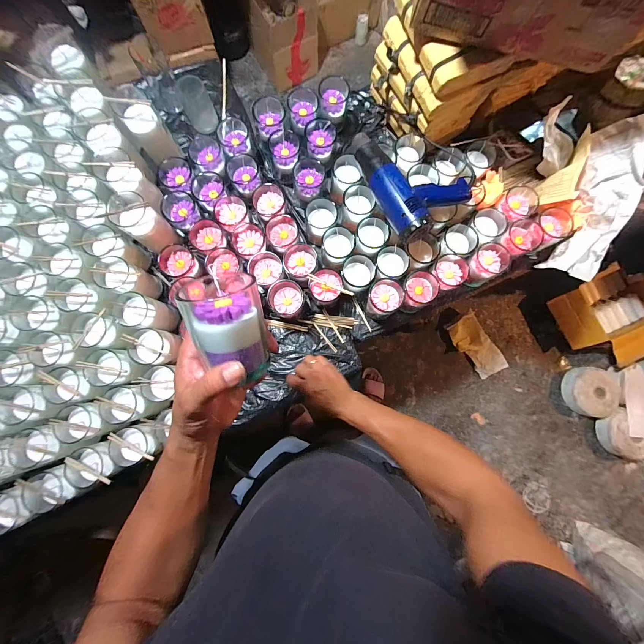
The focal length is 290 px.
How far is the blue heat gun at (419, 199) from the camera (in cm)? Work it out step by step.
Edges: (359, 133), (420, 229)
Actual size ≈ 22.9 cm
Apparent size = √((420 − 359)² + (229 − 133)²) = 114 px
Depth = focal length × actual size ÷ apparent size = 290 × 22.9 ÷ 114 = 58.3 cm
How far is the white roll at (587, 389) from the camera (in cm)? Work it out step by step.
Edges: (560, 392), (621, 392)
Actual size ≈ 27.6 cm
Apparent size = 621 − 560 = 61 px
Depth = focal length × actual size ÷ apparent size = 290 × 27.6 ÷ 61 = 131.2 cm
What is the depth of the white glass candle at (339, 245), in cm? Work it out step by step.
Edges: (338, 226), (338, 269)
Actual size ≈ 9.6 cm
Apparent size = 269 − 226 = 43 px
Depth = focal length × actual size ÷ apparent size = 290 × 9.6 ÷ 43 = 64.7 cm
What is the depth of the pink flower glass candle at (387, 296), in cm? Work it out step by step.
Edges: (384, 279), (384, 317)
Actual size ≈ 8.5 cm
Apparent size = 317 − 279 = 38 px
Depth = focal length × actual size ÷ apparent size = 290 × 8.5 ÷ 38 = 64.9 cm
